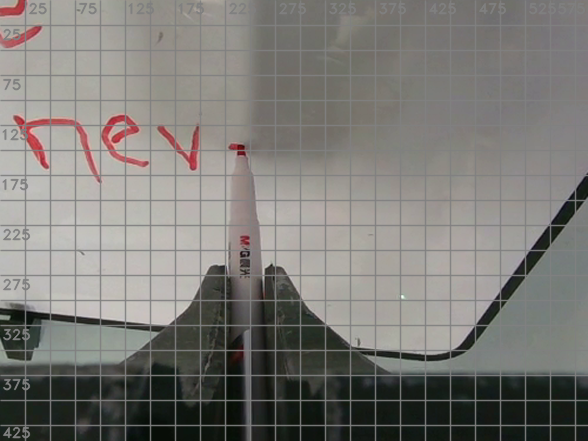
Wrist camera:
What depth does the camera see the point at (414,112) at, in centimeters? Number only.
17.4
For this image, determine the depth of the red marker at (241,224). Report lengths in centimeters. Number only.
15.4
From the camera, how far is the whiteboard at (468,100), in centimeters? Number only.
17.1
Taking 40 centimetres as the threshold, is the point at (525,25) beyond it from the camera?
No.
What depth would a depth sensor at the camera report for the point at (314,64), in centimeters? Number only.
16.2
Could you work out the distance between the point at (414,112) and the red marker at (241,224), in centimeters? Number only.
7.1
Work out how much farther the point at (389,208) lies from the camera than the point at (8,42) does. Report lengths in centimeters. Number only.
5.0
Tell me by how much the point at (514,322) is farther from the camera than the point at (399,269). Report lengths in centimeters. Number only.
8.7
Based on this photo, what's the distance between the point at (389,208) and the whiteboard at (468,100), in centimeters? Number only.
5.4
